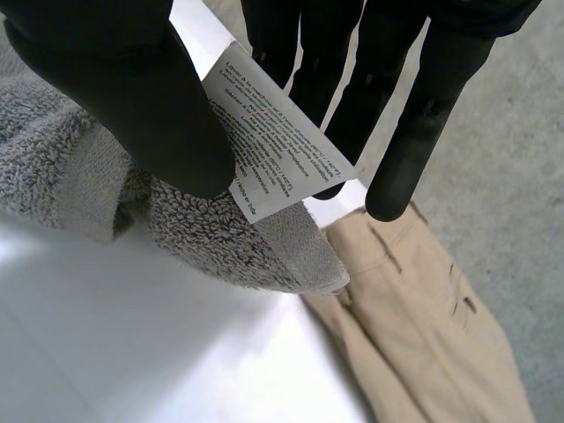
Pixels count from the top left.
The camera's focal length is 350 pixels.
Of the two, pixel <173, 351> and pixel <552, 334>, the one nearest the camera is pixel <173, 351>.
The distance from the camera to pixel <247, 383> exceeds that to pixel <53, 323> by 47 millimetres.
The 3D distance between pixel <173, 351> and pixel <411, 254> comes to 189 millimetres.
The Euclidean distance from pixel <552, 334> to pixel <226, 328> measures 583 millimetres.
